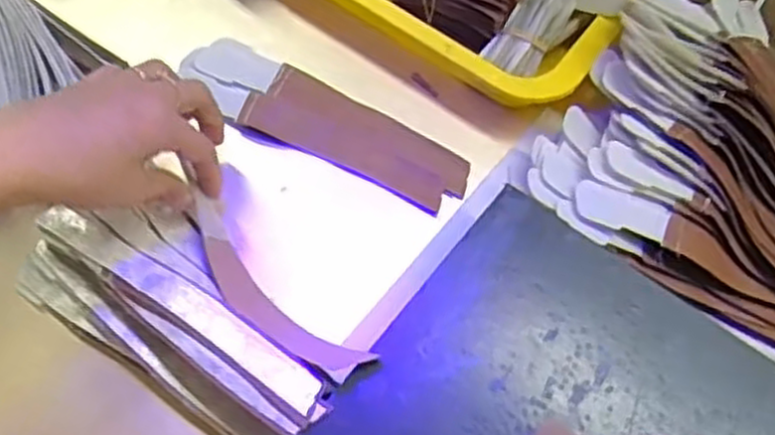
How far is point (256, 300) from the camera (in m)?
0.406
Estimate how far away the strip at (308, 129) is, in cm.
49.5
